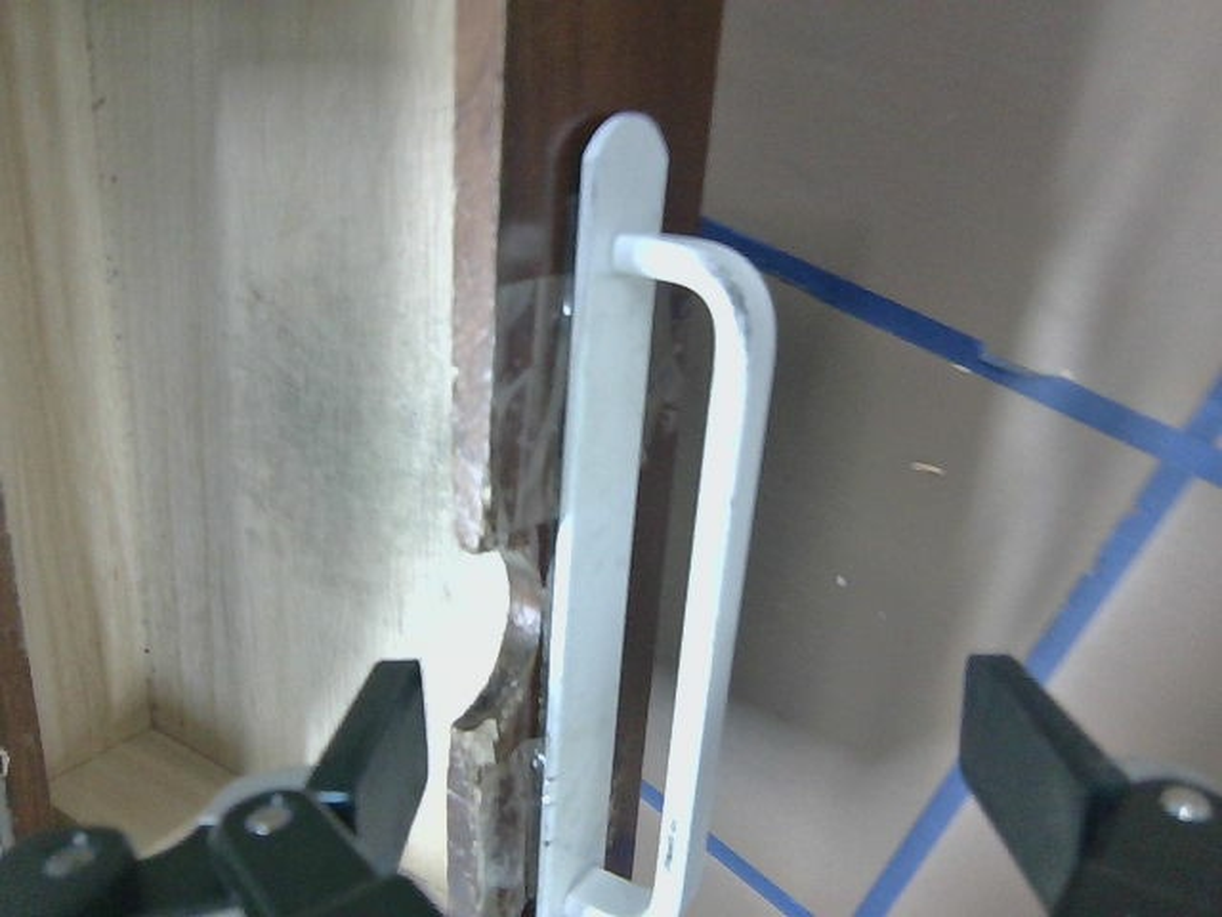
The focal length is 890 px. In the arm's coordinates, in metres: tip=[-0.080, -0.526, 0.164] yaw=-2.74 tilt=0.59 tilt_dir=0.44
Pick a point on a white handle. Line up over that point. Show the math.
White handle: at (625, 256)
Where the gripper would land: (736, 638)
Gap right in the picture: about -0.018 m
Gap up in the picture: about 0.073 m
Picture right, in the arm's axes = (cos(yaw), sin(yaw)) = (cos(-2.74), sin(-2.74)) = (-0.920, -0.391)
Picture up, in the arm's axes = (-sin(yaw), cos(yaw)) = (0.391, -0.920)
Move = gap right * picture right + gap up * picture up = -0.018 * (-0.920, -0.391) + 0.073 * (0.391, -0.920) = (0.045, -0.060) m
Goal = tip + move = (-0.080, -0.526) + (0.045, -0.060) = (-0.035, -0.586) m
Length of the move = sqrt(0.045^2 + (-0.060)^2) = 0.075 m
Lined up to begin with (within 0.02 m)? 0.075 >= 0.02, so no
